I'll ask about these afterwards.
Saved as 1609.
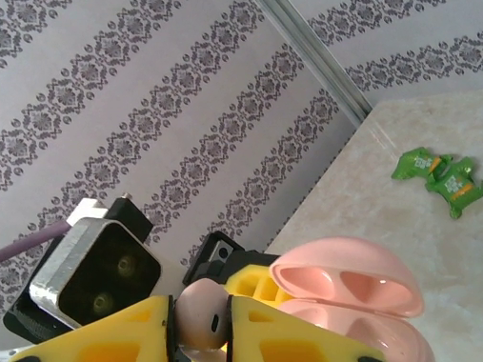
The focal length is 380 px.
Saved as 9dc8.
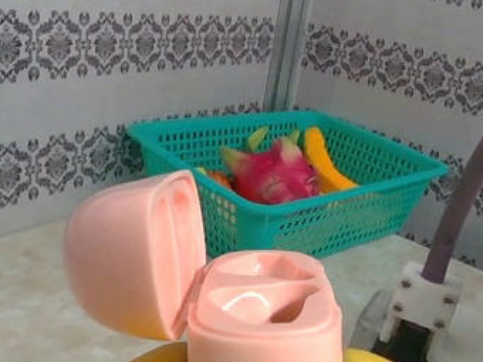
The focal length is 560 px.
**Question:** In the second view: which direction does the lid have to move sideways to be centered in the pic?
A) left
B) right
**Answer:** B

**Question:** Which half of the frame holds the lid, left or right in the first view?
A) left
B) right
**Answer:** B

